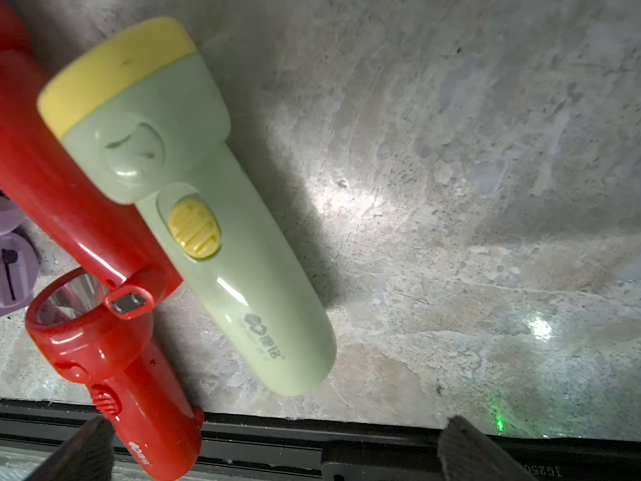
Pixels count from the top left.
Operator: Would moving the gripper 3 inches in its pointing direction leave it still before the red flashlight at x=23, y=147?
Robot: No.
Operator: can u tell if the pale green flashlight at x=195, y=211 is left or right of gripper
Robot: Left.
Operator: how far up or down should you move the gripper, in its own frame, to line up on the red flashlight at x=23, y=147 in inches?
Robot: 2.5 inches up.
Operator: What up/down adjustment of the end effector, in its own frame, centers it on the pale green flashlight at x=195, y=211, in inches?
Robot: 2.0 inches up.
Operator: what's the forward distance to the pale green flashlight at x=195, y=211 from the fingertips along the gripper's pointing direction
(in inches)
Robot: Approximately 1.1 inches.
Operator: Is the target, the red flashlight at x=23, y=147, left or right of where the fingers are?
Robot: Left.
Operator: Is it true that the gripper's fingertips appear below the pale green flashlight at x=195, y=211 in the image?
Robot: Yes.
